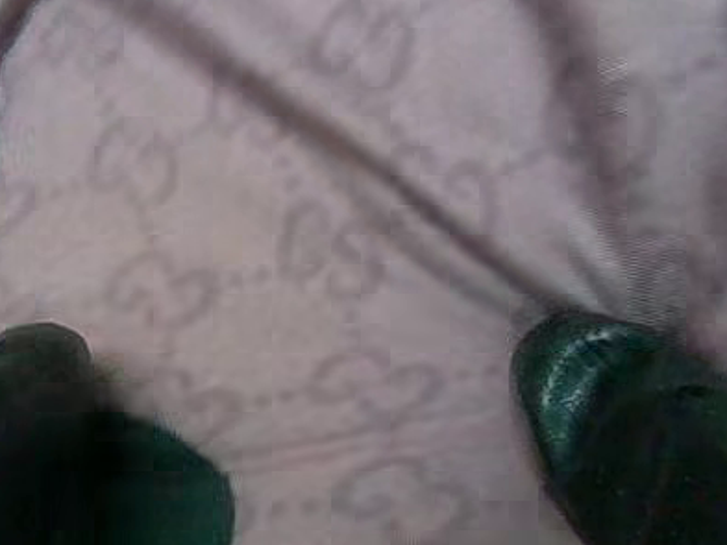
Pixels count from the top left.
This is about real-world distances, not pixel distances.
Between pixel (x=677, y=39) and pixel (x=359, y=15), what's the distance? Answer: approx. 0.04 m
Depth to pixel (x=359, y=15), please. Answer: approx. 0.11 m
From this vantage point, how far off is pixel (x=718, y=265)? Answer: approx. 0.10 m
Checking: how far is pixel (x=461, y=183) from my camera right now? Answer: approx. 0.11 m
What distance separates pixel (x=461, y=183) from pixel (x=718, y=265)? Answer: approx. 0.03 m
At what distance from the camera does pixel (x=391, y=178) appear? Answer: approx. 0.11 m
